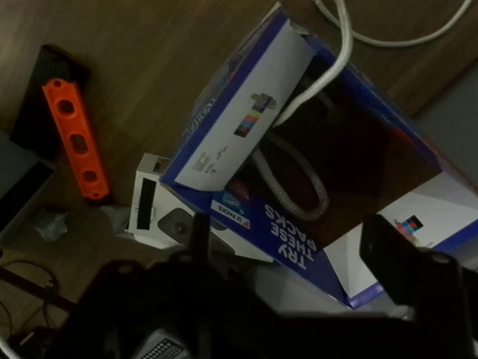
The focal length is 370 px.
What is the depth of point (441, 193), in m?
0.360
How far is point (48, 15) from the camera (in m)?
0.471
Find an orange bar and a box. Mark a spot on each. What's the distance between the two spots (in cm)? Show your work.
Orange bar: at (62, 95), depth ~ 48.4 cm
Box: at (428, 188), depth ~ 37.2 cm
Offset across the image ~ 43.7 cm
Depth offset = 48.4 - 37.2 = 11.2 cm
Total distance = sqrt(offset across the image**2 + depth offset**2) = sqrt(43.7**2 + 11.2**2) = 45.1 cm
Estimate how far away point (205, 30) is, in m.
0.471
